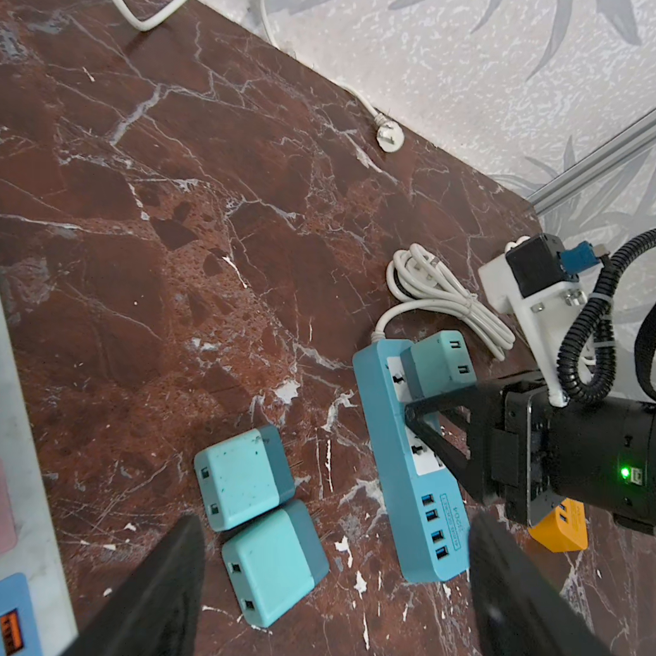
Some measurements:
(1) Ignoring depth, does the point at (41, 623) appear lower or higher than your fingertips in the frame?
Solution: lower
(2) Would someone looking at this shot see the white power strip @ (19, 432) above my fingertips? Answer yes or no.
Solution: yes
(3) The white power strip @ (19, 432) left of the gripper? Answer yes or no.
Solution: yes
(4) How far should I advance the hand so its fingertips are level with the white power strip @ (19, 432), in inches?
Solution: 2.9
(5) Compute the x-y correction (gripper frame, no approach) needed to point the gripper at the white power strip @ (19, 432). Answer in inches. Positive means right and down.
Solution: -5.2, 1.6
